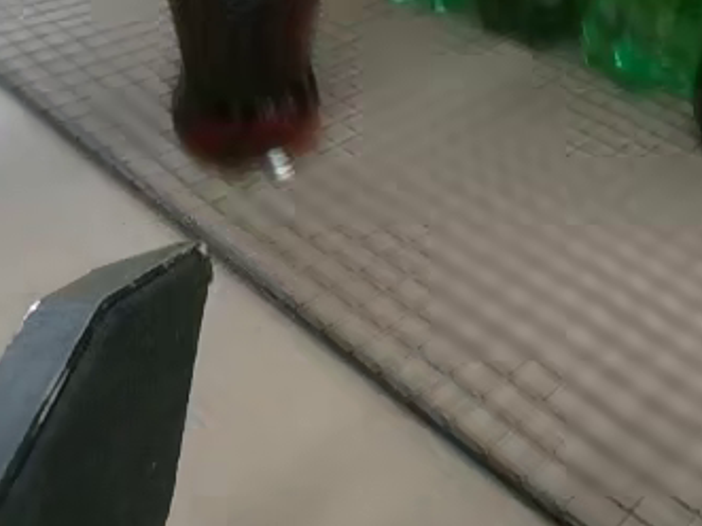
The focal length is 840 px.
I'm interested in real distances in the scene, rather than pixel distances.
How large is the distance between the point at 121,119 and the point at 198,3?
0.08m

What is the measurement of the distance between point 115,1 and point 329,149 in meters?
0.17

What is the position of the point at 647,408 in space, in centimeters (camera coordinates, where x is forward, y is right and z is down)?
(24.5, 8.8, 4.3)

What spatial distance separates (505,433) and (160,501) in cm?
16.3

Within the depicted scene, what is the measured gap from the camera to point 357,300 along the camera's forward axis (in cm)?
27.8

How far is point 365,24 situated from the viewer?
16.95 inches

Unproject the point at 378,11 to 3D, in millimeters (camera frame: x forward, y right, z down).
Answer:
(442, 15, -135)

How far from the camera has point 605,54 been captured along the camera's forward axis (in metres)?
0.41

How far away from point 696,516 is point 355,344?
10.8 centimetres

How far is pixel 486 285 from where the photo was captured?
0.28 metres

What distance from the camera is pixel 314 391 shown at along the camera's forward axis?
24.9 centimetres

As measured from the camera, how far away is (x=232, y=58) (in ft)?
0.99

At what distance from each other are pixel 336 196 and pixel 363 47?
12.3cm

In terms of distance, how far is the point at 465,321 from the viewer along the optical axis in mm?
271

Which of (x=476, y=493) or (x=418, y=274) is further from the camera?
(x=418, y=274)

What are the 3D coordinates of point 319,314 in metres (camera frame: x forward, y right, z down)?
(0.273, -0.010, 0.016)

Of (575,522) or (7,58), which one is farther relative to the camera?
(7,58)

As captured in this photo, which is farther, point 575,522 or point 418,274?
point 418,274

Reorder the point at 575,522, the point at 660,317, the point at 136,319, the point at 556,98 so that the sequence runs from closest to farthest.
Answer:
the point at 136,319, the point at 575,522, the point at 660,317, the point at 556,98

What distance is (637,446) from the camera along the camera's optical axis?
235 millimetres

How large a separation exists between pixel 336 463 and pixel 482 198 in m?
0.14

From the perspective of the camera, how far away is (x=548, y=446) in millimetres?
234

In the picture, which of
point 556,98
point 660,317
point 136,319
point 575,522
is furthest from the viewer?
point 556,98
